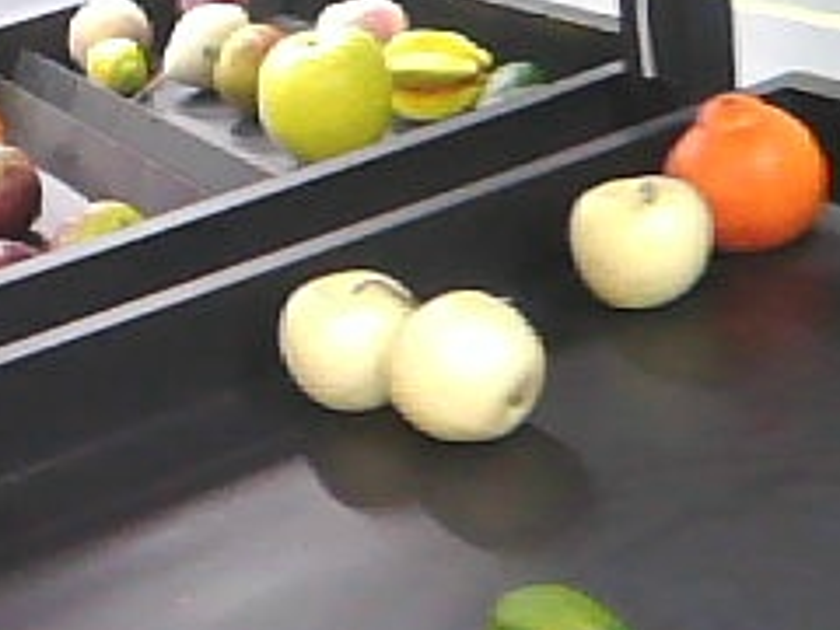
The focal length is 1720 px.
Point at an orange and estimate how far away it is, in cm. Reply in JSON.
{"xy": [754, 162], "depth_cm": 106.2}
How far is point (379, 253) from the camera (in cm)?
108.6
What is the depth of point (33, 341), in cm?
102.9
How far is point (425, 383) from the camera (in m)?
0.929
